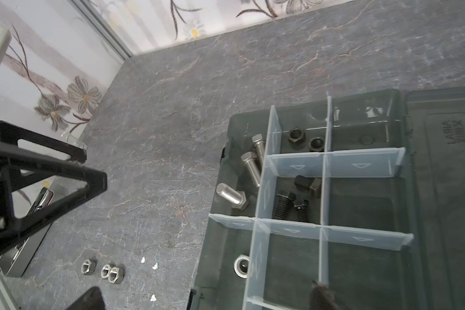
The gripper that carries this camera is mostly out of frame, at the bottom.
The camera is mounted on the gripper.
> sideways offset the silver nut at (116, 274) vs gripper
Measure in mm. No need to be exact. Answer in a sentence.
The lateral offset of the silver nut at (116, 274) from the gripper fingertips is 143 millimeters to the left.
> Measure how far the dark grey plastic organizer box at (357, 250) is from the gripper's fingertips. Measure in mm. No need to be exact. Answer in a sentence.
Measured from the fingertips, the dark grey plastic organizer box is 206 millimeters away.
> I want to know how far the silver nut at (116, 274) is from the camera. Measure in mm. No need to be exact. Answer in a sentence.
The estimated depth of the silver nut at (116, 274) from the camera is 362 millimeters.
